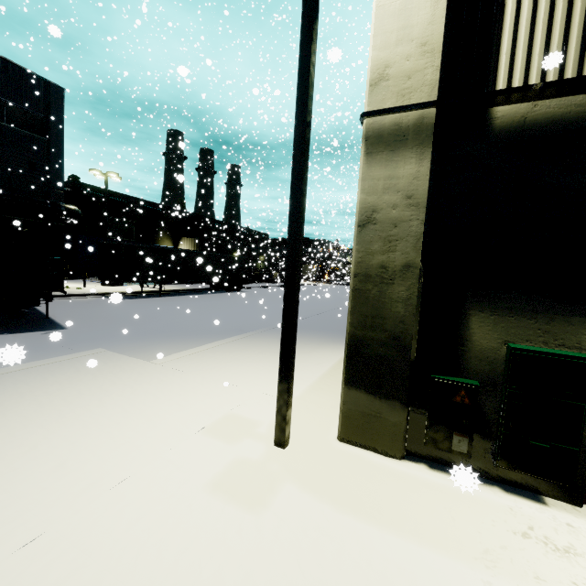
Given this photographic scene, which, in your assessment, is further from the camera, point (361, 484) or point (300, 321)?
point (300, 321)

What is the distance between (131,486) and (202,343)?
742 centimetres

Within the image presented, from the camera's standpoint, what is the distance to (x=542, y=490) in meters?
3.68

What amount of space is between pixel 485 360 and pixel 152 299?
21908 mm

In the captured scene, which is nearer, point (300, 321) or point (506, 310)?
point (506, 310)

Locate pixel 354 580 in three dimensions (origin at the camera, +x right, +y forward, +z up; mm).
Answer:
(529, 2510, -2467)

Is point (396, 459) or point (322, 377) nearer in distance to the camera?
point (396, 459)

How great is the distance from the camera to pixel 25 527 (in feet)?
9.16

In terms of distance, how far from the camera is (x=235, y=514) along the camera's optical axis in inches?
122

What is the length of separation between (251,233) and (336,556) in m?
64.3

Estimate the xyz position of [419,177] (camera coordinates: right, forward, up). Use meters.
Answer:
(1.70, 3.92, 1.55)

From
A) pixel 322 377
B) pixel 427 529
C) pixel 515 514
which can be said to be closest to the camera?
pixel 427 529

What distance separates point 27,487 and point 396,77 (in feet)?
22.2

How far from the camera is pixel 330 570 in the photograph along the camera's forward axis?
8.48ft

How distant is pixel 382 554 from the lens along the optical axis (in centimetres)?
277

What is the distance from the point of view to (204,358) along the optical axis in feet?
26.8

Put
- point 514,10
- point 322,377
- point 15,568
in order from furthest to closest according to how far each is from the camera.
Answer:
point 322,377, point 514,10, point 15,568

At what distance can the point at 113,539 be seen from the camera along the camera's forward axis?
108 inches

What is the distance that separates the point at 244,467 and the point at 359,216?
12.4 ft

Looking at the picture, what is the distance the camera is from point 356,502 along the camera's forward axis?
338 centimetres

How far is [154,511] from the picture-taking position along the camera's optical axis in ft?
10.1

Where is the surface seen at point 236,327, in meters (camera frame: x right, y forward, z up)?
(-2.67, 13.90, -1.63)

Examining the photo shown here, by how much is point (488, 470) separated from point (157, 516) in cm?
410
